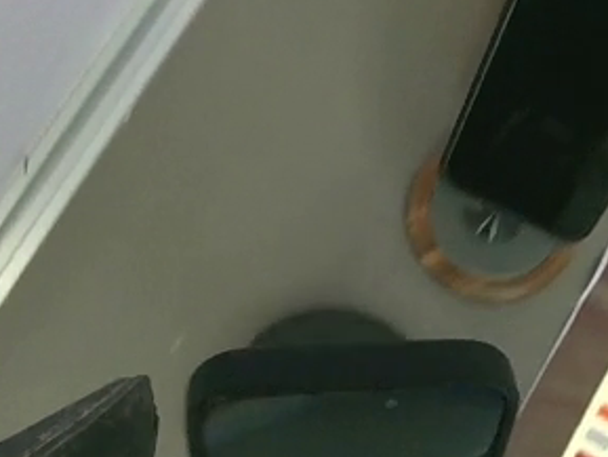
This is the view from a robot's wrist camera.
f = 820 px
Along the camera's viewing axis, the spot at pixel x=348, y=91 is 470 millimeters out.
In camera coordinates, the spot at pixel x=497, y=102 has a depth of 340 millimeters.
From the look of it, the spot at pixel x=234, y=89 is 474 millimeters from the camera.
The direct distance between the spot at pixel x=497, y=102 and the spot at pixel x=451, y=91 works out to 128 millimeters.
